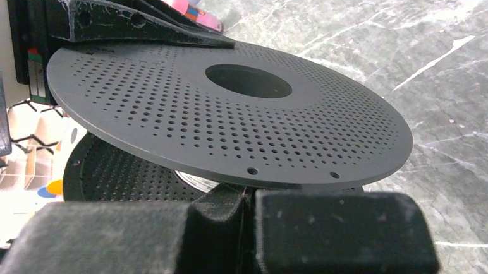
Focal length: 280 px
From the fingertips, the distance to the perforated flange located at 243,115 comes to 39 millimeters.
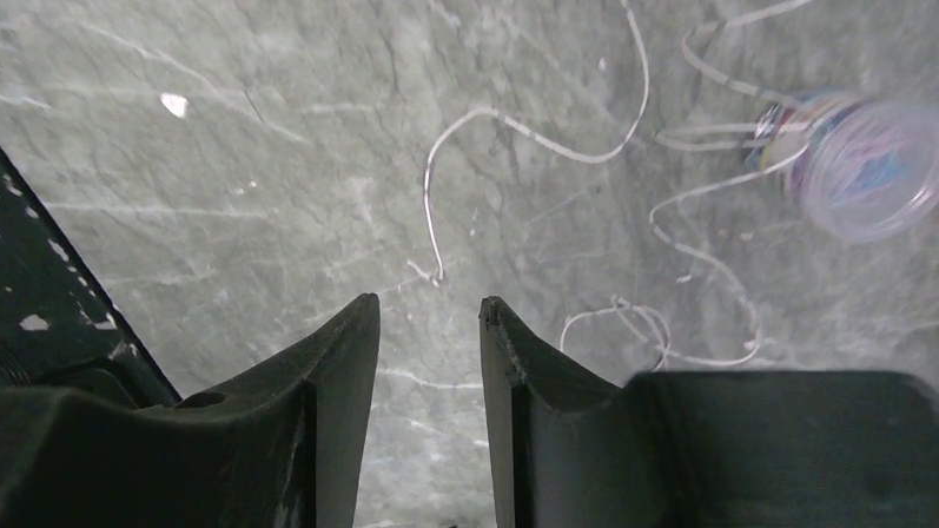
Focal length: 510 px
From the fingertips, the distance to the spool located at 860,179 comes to 207 millimeters.
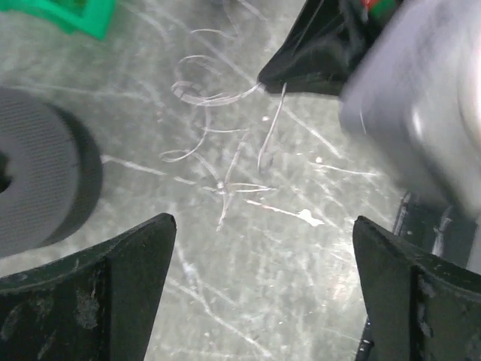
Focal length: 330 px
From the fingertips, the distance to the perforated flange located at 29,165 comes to 357 millimeters.
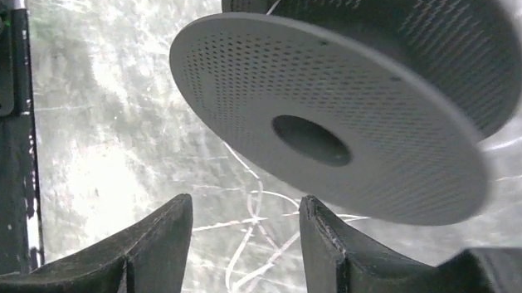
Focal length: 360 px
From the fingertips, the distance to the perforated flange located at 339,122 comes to 65 millimeters.
